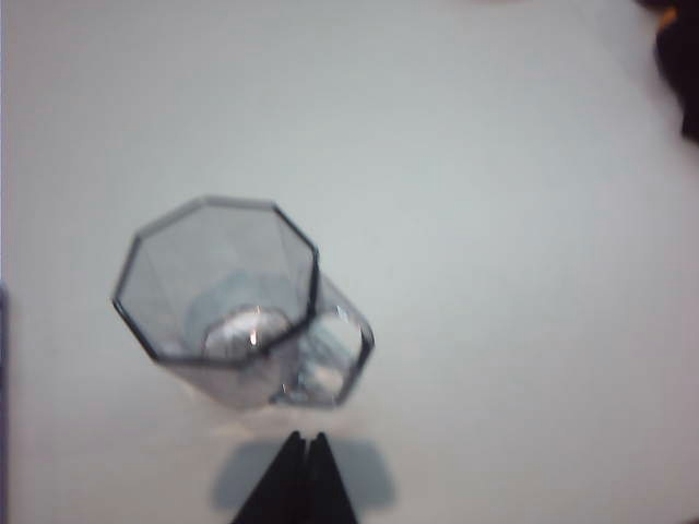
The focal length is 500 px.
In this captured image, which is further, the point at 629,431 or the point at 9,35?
the point at 9,35

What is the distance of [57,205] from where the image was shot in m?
0.330

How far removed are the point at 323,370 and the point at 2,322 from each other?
186mm

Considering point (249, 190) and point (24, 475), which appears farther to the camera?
point (249, 190)

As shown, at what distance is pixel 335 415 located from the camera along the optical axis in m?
0.276

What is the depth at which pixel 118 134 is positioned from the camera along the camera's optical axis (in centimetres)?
36.2

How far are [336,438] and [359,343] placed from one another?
56mm

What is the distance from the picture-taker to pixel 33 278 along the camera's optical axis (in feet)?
0.995

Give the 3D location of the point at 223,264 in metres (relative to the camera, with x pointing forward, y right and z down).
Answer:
(0.314, -0.084, 0.003)

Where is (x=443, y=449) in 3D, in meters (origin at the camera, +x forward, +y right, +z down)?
(0.271, 0.048, 0.103)

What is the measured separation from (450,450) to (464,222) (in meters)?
0.152

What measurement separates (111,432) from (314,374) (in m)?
0.110

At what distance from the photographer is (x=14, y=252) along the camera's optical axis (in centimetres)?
31.1

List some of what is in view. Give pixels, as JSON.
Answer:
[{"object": "water cup", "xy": [235, 305]}]

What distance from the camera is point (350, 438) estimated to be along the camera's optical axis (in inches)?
10.63

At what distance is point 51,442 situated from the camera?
25.9 cm

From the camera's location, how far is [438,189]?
0.358 m

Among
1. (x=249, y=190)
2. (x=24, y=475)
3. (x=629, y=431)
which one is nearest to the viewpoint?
(x=24, y=475)
